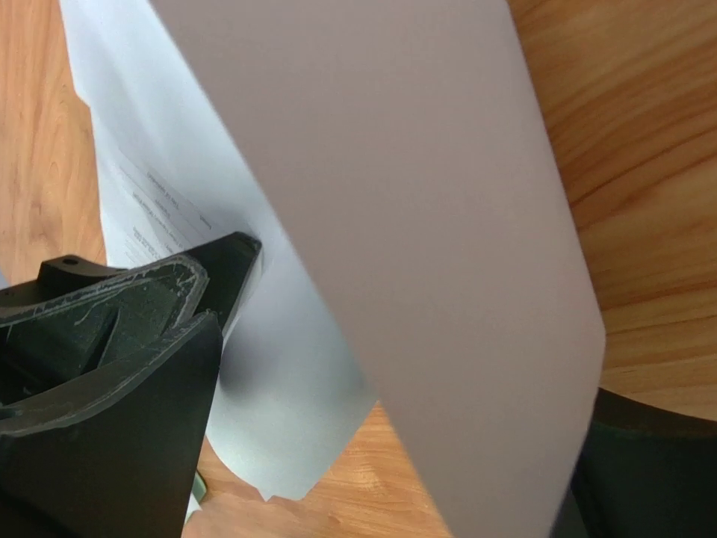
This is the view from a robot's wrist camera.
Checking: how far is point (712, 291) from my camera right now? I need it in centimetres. 10.1 cm from the camera.
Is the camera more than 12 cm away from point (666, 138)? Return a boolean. false
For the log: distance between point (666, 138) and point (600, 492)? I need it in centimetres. I'd say 6.8 cm.
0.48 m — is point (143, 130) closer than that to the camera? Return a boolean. true
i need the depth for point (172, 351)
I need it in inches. It's 4.2 in away.
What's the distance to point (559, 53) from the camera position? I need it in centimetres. Point (559, 53) sits about 10.1 cm away.
